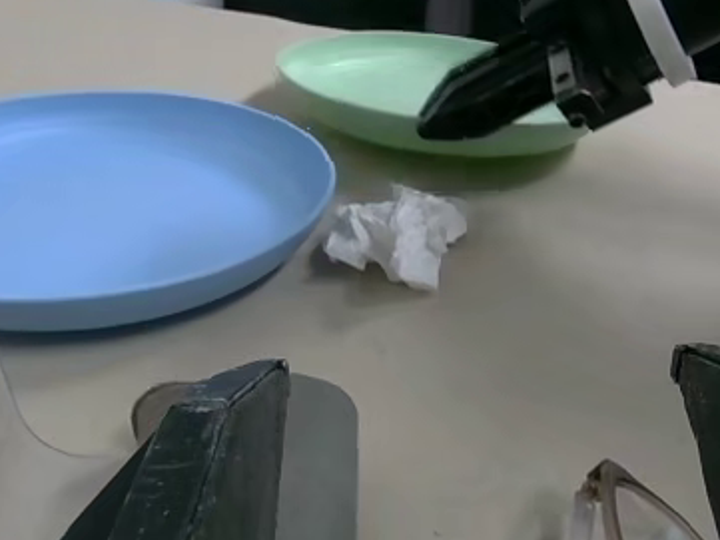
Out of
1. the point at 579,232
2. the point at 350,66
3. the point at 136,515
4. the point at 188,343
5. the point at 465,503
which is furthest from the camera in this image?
the point at 350,66

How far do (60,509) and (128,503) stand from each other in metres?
0.128

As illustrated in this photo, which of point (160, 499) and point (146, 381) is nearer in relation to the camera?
point (160, 499)

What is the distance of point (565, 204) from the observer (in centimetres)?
34.1

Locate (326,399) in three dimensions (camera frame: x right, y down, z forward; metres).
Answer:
(-0.008, 0.033, 0.199)

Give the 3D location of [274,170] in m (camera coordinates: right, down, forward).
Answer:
(-0.036, -0.042, 0.340)

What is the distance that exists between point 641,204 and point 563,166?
4.7 centimetres

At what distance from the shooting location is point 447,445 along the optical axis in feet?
0.694

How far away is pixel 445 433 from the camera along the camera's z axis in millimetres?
215

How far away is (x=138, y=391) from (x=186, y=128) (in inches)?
7.29

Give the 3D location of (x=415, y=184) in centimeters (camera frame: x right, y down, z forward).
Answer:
(2.5, -3.8, 35.2)

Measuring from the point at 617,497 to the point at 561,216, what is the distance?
16.8 cm

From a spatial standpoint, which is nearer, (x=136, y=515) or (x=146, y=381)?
(x=136, y=515)

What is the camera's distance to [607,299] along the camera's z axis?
0.278m

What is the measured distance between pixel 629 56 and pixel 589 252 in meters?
0.075

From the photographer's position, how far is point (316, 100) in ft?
1.262

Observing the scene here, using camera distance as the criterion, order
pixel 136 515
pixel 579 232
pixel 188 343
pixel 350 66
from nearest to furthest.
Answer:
pixel 136 515, pixel 188 343, pixel 579 232, pixel 350 66

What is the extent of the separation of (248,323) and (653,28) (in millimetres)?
168

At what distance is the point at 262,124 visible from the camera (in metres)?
0.360

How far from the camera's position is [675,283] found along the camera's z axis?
290 mm

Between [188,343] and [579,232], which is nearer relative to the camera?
[188,343]

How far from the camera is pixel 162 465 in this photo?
71 millimetres

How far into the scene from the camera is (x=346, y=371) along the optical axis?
237 millimetres
